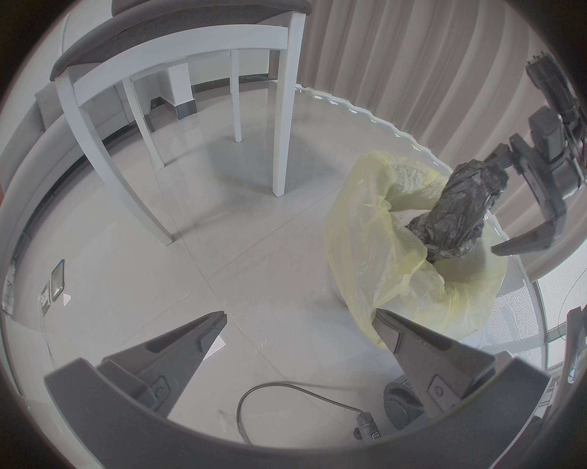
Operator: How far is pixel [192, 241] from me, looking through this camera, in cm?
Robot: Approximately 35 cm.
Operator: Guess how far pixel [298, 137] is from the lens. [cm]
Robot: 65 cm or so.
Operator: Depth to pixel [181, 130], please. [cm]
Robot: Roughly 62 cm.
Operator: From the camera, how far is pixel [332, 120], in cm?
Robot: About 84 cm.
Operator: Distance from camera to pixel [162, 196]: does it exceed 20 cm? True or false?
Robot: true
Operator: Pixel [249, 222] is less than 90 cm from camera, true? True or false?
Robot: true
